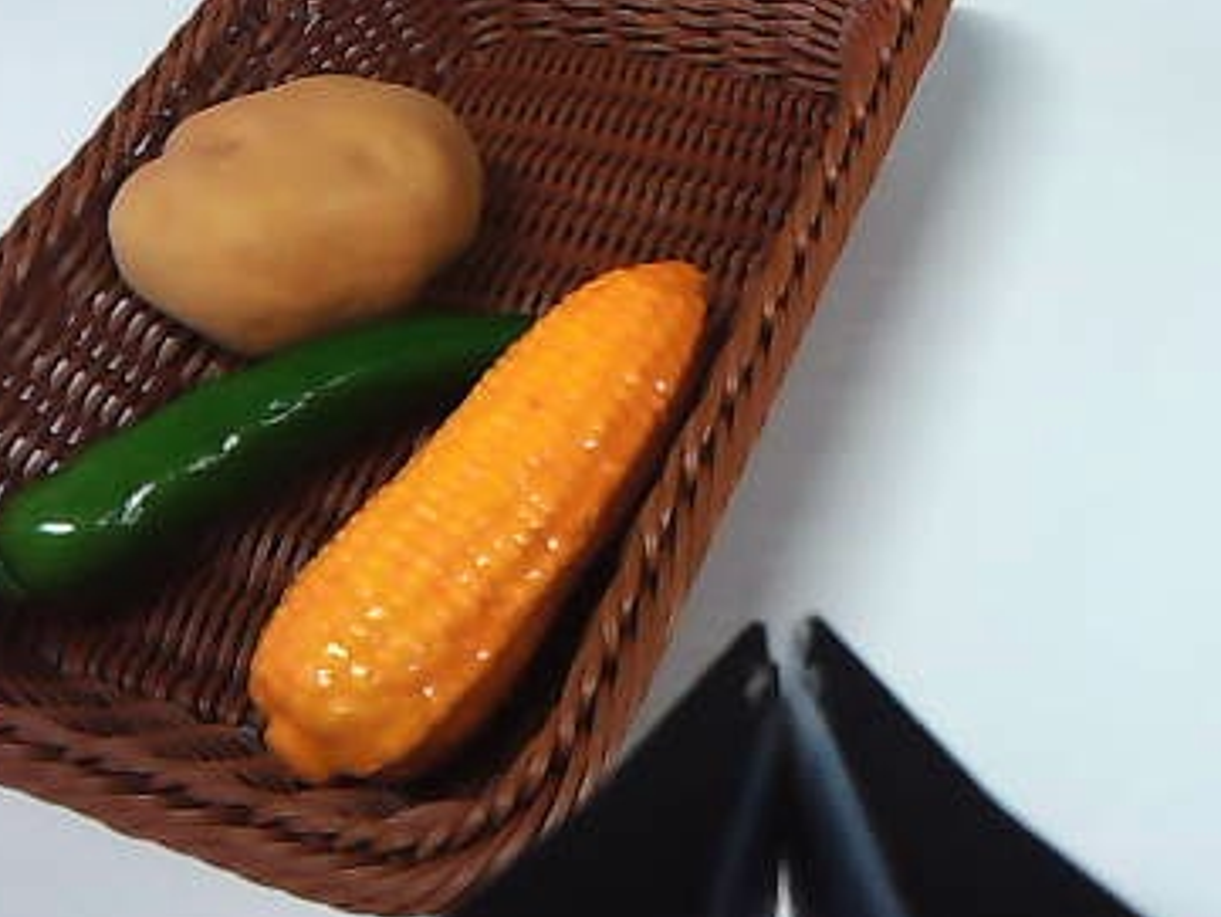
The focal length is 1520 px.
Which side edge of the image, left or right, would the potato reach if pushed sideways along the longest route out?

right

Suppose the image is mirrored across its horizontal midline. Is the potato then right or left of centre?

left

